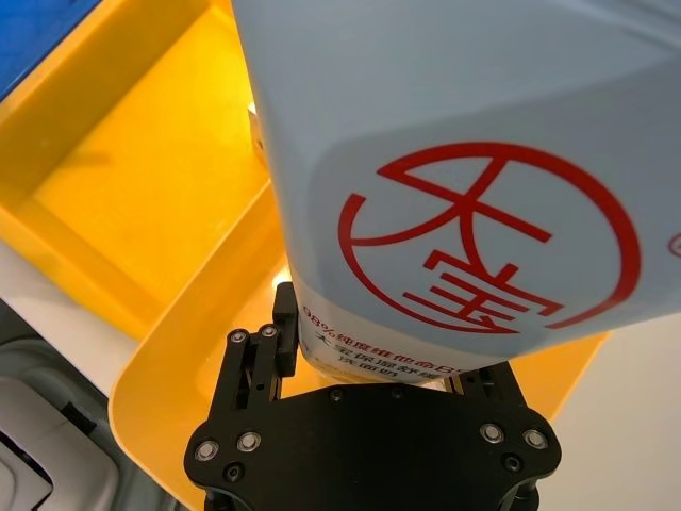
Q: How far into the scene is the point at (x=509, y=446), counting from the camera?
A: The camera is 10.4 centimeters from the point at (x=509, y=446).
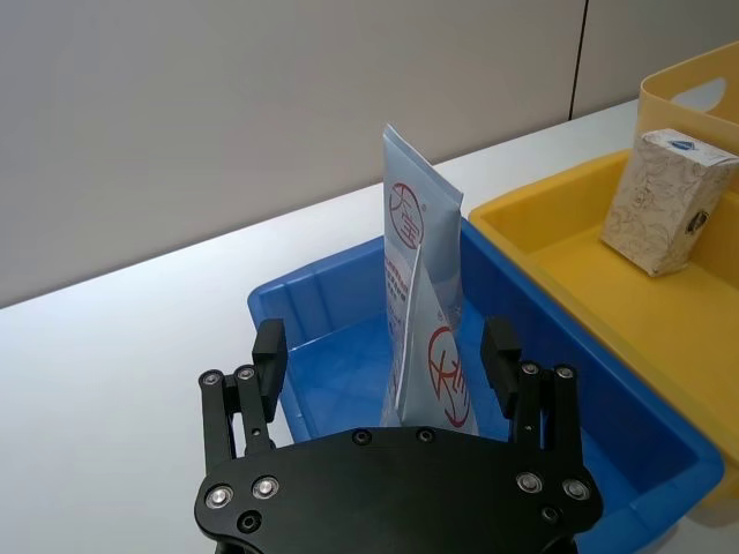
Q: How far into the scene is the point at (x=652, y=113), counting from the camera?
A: The camera is 37.3 centimeters from the point at (x=652, y=113).
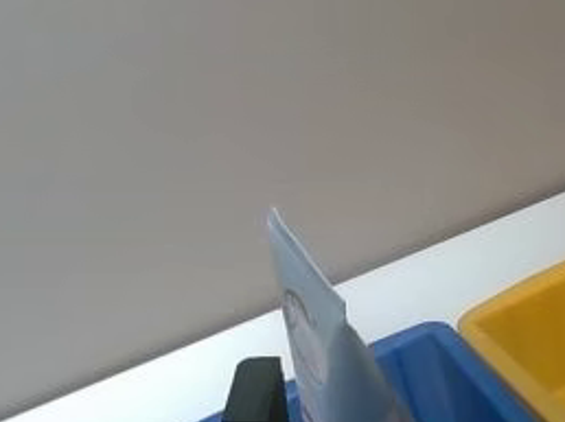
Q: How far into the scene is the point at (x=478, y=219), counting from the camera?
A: The camera is 63.7 centimeters from the point at (x=478, y=219).
